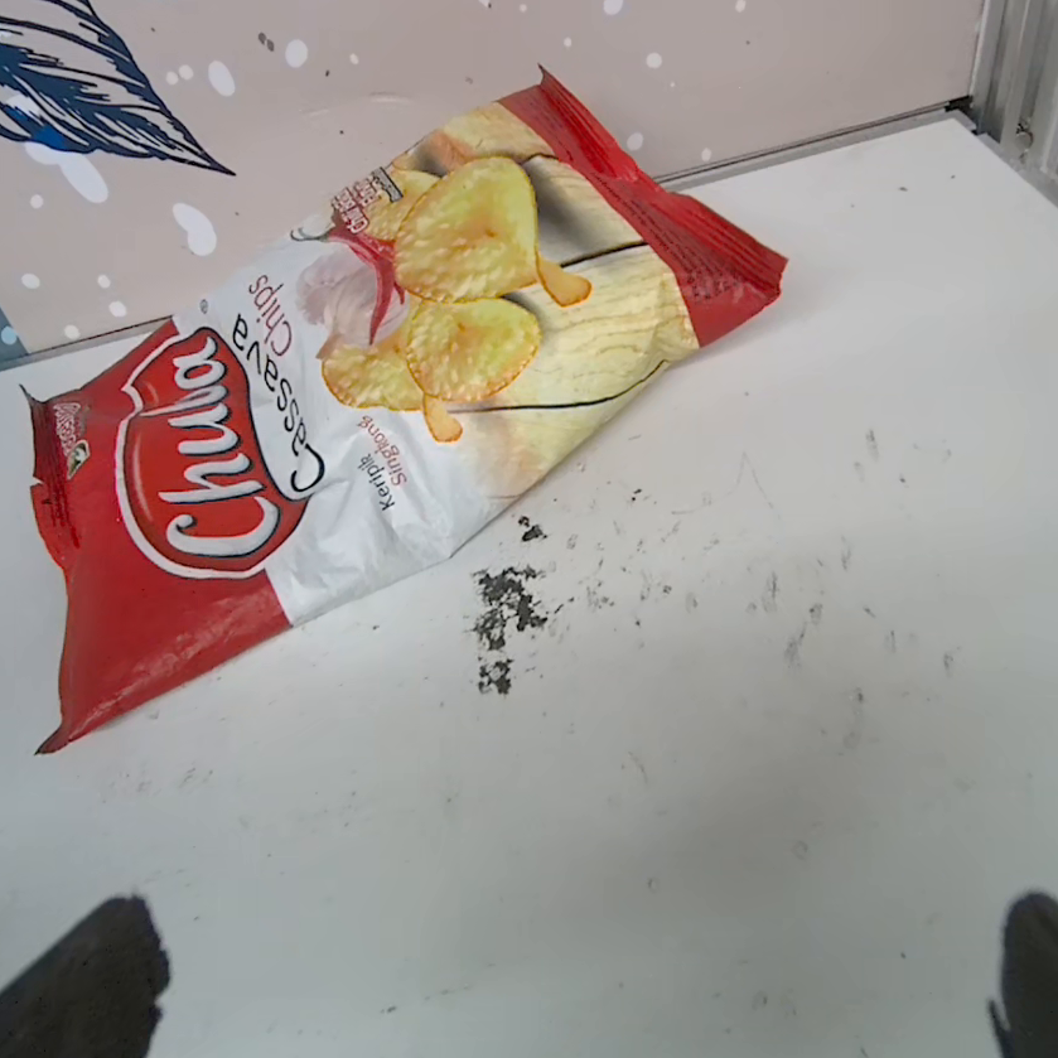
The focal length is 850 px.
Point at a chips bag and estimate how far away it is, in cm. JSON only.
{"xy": [365, 387], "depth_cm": 29.9}
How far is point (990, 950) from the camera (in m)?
0.205
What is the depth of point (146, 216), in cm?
44.6
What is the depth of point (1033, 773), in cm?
23.0
